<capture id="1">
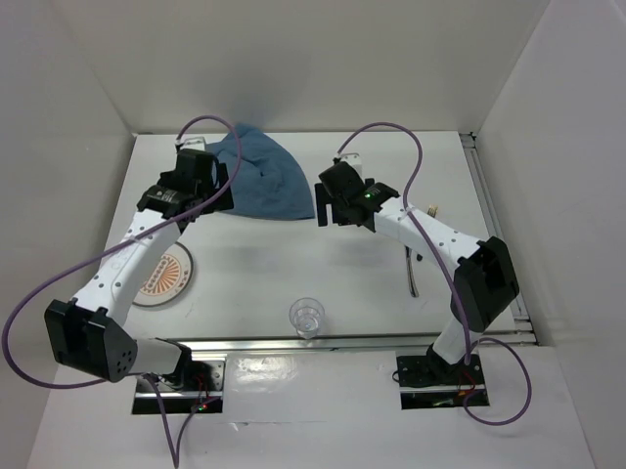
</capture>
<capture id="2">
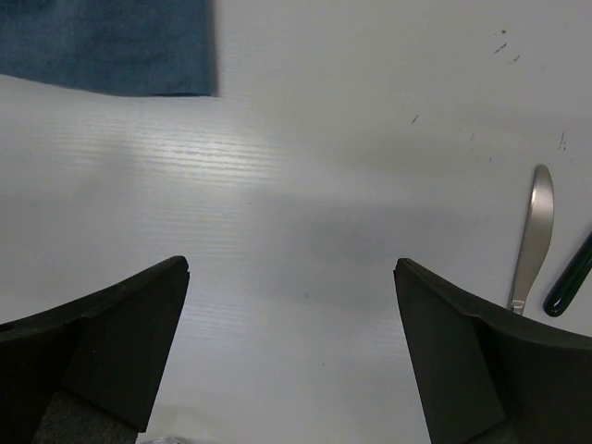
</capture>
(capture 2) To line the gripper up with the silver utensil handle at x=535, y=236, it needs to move 190 mm to the right.
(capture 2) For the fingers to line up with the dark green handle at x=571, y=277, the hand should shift 220 mm to the right.
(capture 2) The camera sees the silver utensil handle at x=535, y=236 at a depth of 289 mm.
